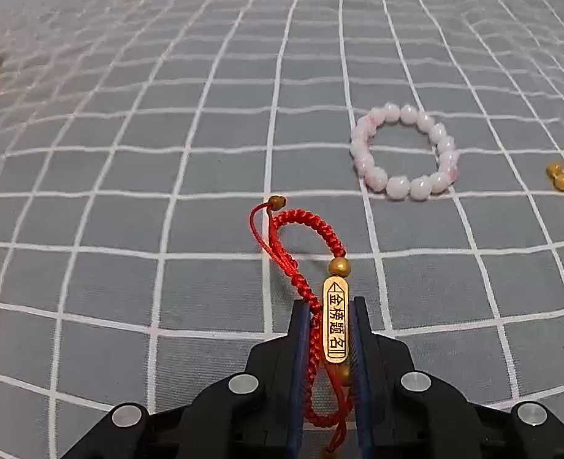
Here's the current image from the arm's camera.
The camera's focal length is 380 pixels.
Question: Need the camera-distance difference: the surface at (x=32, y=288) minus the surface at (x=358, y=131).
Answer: Approximately -4.4 centimetres.

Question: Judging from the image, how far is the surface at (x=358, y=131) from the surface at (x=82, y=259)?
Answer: Approximately 16.5 centimetres.

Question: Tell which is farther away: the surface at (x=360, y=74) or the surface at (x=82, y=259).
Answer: The surface at (x=360, y=74).

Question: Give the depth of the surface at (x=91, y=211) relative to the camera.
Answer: Approximately 18.9 centimetres.

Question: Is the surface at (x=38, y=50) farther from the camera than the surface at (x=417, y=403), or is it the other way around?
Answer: The surface at (x=38, y=50).

